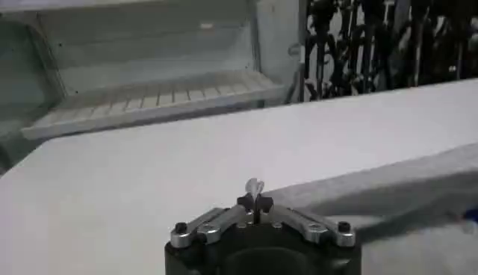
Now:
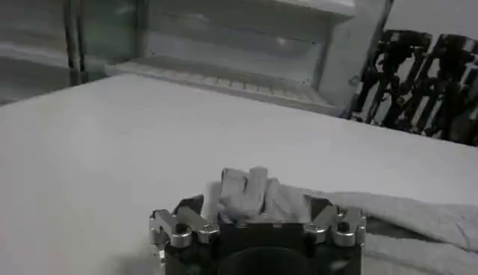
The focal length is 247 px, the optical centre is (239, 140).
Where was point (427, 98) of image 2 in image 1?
[362, 46]
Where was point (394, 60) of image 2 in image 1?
[324, 18]
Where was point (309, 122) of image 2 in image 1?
[271, 123]
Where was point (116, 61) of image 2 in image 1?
[33, 117]
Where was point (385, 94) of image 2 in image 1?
[326, 56]
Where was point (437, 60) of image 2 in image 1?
[360, 6]
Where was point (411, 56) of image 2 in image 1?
[338, 10]
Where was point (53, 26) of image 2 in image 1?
out of view
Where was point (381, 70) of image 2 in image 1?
[314, 33]
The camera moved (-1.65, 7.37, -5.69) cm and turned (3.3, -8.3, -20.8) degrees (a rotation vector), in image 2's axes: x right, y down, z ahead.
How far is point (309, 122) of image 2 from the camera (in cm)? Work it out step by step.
Same point in image 1: (271, 123)
Lens distortion: small
Without the rotation = (271, 123) rotated by (-3.3, 8.3, 20.8) degrees = (309, 156)
Disparity in y = 156 - 122 = 34 px
Pixels from centre = 156 - 140 = 16 px
Depth = (focal length * move down - pixels from centre * move ahead) / disparity = (247 * 7.37 - 16 * (-5.69)) / 34 = (1820.39 - (-91.04)) / 34 = 1911.43 / 34 = 56.2 cm
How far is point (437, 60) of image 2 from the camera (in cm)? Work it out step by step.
Same point in image 1: (360, 6)
Lens distortion: small
Without the rotation = (360, 6) rotated by (-3.3, 8.3, 20.8) degrees = (446, 73)
Disparity in y = 73 - 60 = 13 px
Pixels from centre = 73 - 140 = -67 px
Depth = (focal length * move down - pixels from centre * move ahead) / disparity = (247 * 7.37 - (-67) * (-5.69)) / 13 = (1820.39 - 381.23) / 13 = 1439.16 / 13 = 110.7 cm
